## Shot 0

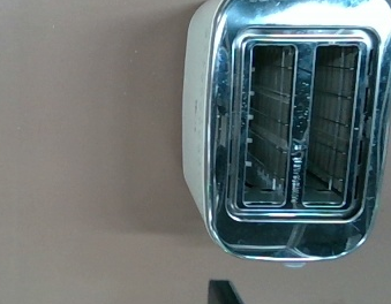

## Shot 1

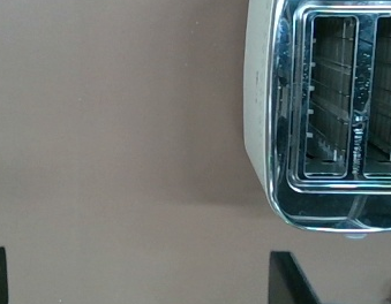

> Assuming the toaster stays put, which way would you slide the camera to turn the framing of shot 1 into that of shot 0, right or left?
right
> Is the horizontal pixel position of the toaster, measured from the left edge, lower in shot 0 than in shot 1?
yes
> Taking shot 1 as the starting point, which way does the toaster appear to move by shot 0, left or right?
left
